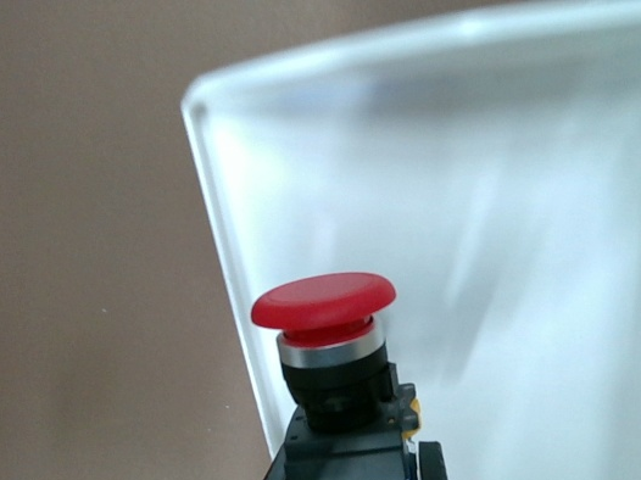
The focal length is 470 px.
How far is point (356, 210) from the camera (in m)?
0.298
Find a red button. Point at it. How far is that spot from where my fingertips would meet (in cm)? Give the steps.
Where the fingertips would meet: at (360, 465), depth ≈ 16.4 cm
Red button: at (319, 311), depth ≈ 12.6 cm
Ahead = object depth - fingertip depth = 12.6 - 16.4 = -3.8 cm
Right of the fingertips ≈ -0.8 cm
Down from the fingertips ≈ -5.5 cm
Straight-line distance = √(ahead² + right² + down²) = √((-3.8)² + (-0.8)² + (-5.5)²) = 6.7 cm
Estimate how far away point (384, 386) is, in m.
0.137
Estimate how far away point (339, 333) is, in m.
0.129
